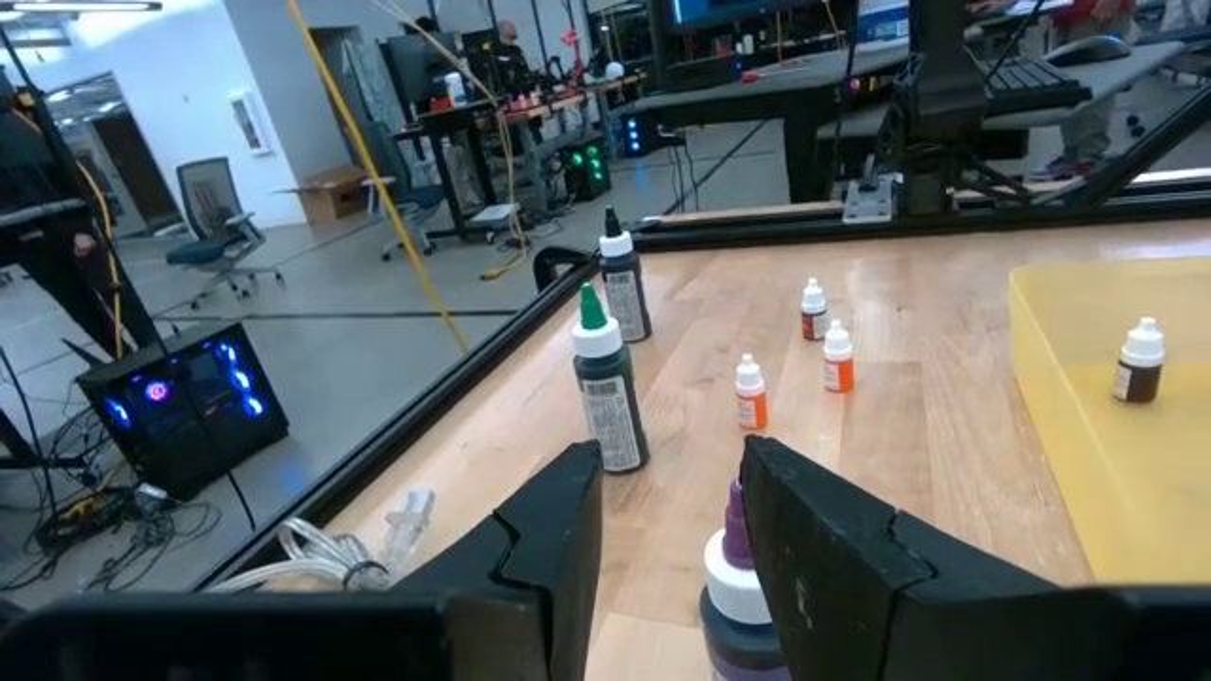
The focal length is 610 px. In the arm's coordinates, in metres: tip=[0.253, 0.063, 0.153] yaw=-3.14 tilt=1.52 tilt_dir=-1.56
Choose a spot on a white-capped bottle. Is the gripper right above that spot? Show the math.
White-capped bottle: at (737, 570)
Where the gripper would land: below the image
Offset right in the image ≈ 0.016 m
Offset up in the image ≈ 0.073 m
Image right, in the arm's axes = (cos(yaw), sin(yaw)) = (cos(-3.14), sin(-3.14)) = (-1.000, -0.002)
Image up, in the arm's axes = (-sin(yaw), cos(yaw)) = (0.002, -1.000)
Move = offset right × image right + offset up × image up = 0.016 × (-1.000, -0.002) + 0.073 × (0.002, -1.000) = (-0.016, -0.073) m
New position = tip + move = (0.253, 0.063) + (-0.016, -0.073) = (0.237, -0.010) m
Length of the move = √((-0.016)² + (-0.073)²) = 0.075 m
Lined up (within 0.02 m)? 0.075 ≥ 0.02, so no
